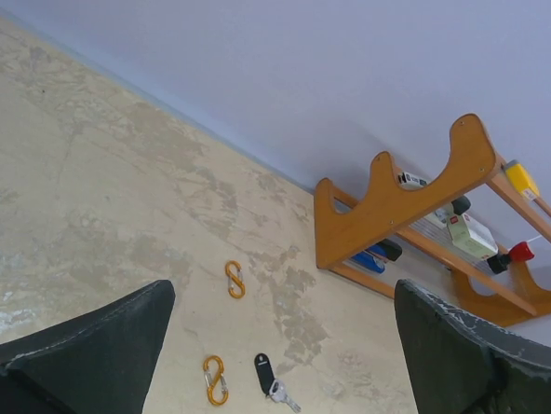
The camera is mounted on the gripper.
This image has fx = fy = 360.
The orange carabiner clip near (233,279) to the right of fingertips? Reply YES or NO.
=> NO
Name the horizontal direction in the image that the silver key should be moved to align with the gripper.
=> right
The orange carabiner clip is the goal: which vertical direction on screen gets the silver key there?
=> up
